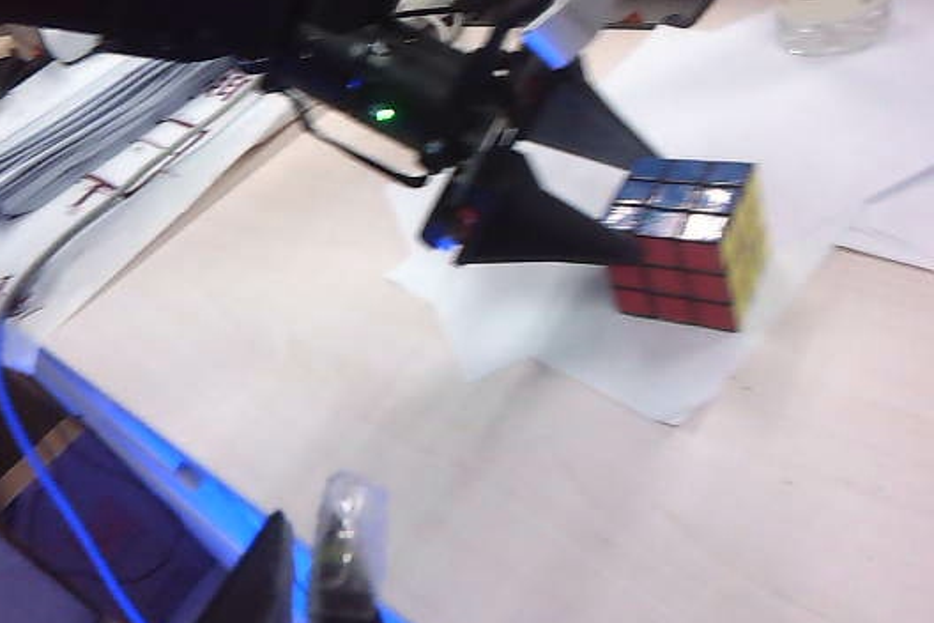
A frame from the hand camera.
Query: How long is a straight line from the fingertips to the cube at (634, 211)? Answer in inches. Round it. Answer in a sentence.
Result: The straight-line distance between the gripper tips and the cube at (634, 211) is 12 inches.
